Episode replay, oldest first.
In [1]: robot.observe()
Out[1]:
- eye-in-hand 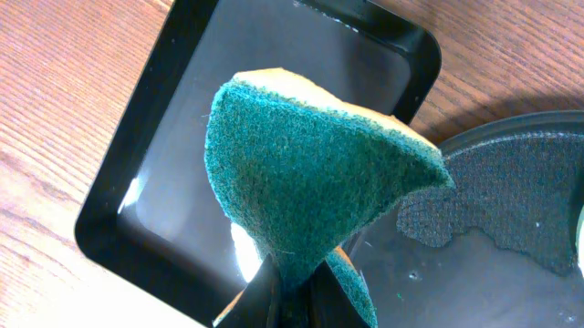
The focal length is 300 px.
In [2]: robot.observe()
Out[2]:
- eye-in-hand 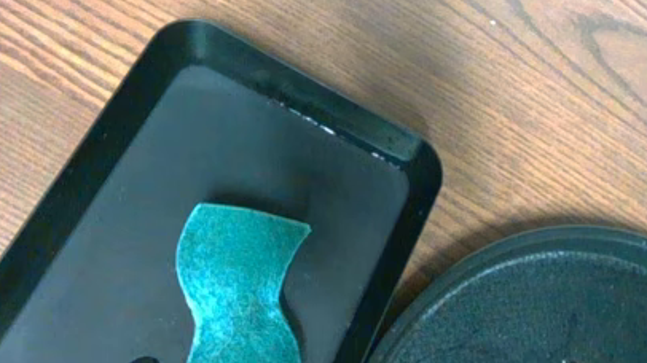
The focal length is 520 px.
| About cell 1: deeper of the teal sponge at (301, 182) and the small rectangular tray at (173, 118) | The small rectangular tray |
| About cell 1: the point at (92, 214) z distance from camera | 242 mm |
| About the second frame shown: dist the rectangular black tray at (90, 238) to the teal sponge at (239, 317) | 102 mm |
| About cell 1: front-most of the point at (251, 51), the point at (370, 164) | The point at (370, 164) |
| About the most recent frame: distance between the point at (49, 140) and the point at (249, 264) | 144 mm |
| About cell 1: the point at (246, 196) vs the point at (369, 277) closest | The point at (246, 196) |
